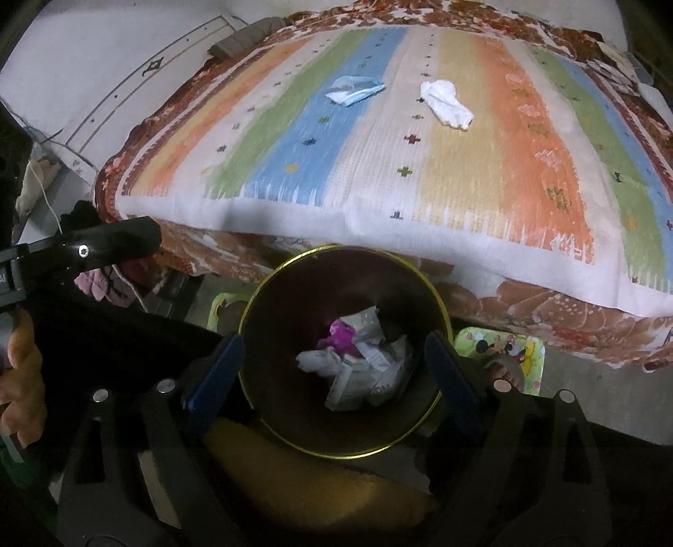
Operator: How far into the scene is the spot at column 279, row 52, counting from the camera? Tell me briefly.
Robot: Somewhere near 67 centimeters.
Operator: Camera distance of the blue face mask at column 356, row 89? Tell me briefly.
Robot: The depth is 37 centimeters.
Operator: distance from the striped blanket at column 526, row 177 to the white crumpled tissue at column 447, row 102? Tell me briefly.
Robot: Around 17 centimeters.
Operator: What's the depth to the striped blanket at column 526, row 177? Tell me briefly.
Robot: Approximately 23 centimeters.
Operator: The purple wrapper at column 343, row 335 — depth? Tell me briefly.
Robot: 45 centimeters from the camera.
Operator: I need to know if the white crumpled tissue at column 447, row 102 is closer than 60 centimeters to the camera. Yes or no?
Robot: Yes
